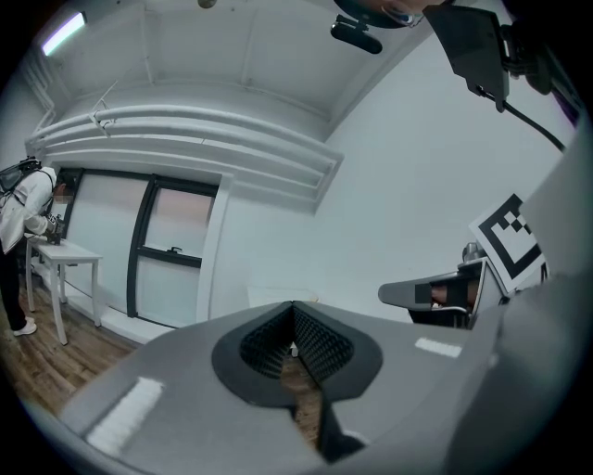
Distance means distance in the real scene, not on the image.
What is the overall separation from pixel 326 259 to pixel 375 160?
894mm

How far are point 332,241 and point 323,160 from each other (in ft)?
2.809

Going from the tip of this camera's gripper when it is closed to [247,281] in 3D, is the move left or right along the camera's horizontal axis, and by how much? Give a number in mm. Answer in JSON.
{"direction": "left", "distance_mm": 455}

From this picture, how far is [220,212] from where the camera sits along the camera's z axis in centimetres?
118.8

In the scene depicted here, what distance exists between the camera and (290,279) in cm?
138.7

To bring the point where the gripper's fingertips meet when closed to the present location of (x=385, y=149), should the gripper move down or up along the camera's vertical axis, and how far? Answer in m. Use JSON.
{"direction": "up", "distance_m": 0.648}

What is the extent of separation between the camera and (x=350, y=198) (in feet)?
3.531

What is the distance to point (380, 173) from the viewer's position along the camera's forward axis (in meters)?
0.818

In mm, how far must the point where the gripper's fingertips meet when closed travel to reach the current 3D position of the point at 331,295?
1053

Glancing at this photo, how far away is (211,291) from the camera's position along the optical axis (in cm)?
106.8

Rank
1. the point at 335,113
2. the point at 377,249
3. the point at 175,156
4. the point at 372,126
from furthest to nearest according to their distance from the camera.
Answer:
the point at 335,113
the point at 175,156
the point at 372,126
the point at 377,249

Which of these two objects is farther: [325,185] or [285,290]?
[325,185]

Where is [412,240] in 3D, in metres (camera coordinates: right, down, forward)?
(0.560, 0.028, 0.559)

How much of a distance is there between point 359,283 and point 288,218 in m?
0.973

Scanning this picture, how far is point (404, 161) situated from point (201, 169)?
1.688 metres

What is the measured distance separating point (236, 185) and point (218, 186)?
334mm

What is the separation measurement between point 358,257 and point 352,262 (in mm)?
57

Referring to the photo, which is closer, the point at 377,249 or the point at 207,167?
the point at 377,249

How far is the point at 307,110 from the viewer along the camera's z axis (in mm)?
1785

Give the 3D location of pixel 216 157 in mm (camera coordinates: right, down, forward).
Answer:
(-865, -842, 1279)

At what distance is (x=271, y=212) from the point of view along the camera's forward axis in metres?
1.441

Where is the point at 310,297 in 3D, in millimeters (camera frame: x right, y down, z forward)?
(129, 555, 1178)

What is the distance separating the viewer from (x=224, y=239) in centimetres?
120.0

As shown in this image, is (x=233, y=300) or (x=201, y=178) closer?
(x=233, y=300)

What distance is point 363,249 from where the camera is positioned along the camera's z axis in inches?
33.48

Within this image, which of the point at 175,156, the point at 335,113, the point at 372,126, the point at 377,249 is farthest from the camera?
the point at 335,113

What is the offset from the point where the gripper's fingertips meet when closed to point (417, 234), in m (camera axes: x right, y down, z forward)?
(0.567, -0.057, 0.433)
